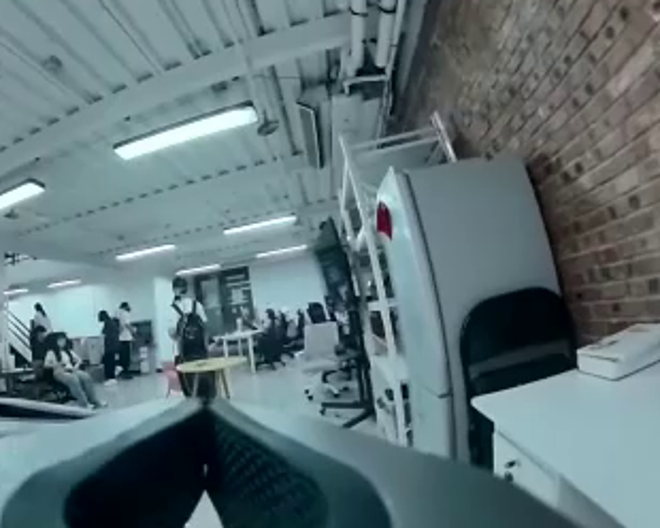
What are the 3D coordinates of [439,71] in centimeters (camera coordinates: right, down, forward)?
(74.0, -114.6, 188.9)

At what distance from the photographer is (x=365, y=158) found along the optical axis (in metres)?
1.978

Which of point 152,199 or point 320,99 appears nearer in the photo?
point 320,99

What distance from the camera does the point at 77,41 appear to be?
1.410m

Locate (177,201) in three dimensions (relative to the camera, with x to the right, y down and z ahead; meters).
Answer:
(-1.959, -0.837, 3.846)

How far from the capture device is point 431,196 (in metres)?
1.284

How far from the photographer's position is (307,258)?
4466 millimetres

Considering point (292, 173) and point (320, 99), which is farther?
point (292, 173)

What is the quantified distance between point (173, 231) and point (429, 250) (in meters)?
3.824

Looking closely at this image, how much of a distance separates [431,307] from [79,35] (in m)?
2.543

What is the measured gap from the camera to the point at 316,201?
4.523 meters

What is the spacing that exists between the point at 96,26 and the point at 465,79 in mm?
2259

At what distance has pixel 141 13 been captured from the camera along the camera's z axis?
1468mm

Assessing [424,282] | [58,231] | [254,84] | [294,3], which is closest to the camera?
[424,282]

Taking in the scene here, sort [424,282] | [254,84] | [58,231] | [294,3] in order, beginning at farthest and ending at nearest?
[58,231], [254,84], [294,3], [424,282]

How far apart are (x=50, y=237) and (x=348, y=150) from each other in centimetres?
424.2

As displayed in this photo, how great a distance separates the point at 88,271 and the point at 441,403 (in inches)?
179.10

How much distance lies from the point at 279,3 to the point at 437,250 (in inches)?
73.23

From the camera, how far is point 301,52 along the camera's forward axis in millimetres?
2047

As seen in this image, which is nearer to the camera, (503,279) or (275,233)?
(503,279)

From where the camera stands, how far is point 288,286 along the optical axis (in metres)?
4.398

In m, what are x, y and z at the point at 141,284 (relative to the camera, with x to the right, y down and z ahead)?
(-2.561, 0.317, 3.924)

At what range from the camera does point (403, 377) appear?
1771 millimetres
